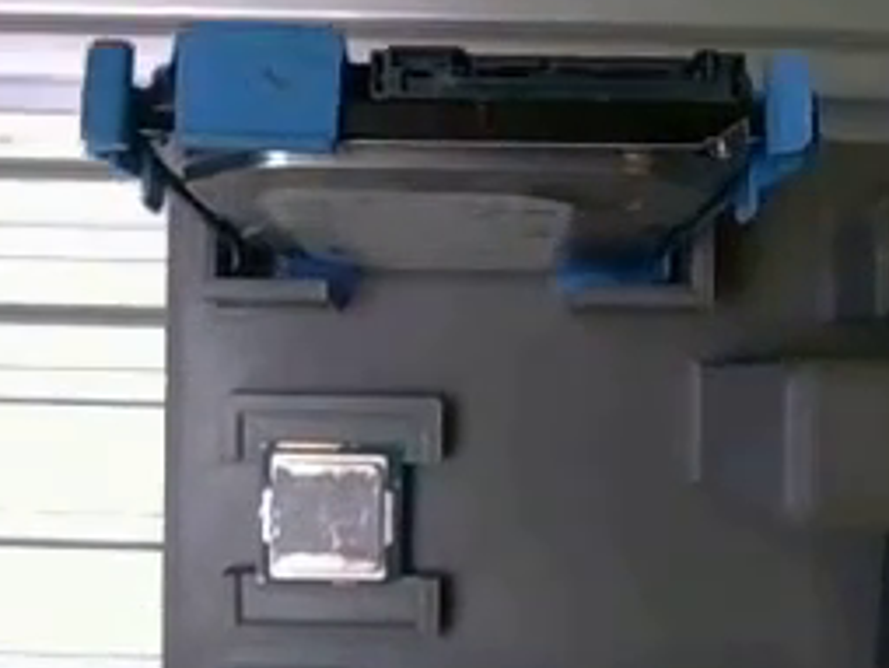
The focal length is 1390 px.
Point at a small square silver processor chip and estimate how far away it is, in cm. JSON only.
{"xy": [330, 498], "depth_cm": 35.9}
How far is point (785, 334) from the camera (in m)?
0.370
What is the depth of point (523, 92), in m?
0.222
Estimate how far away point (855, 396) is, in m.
0.233
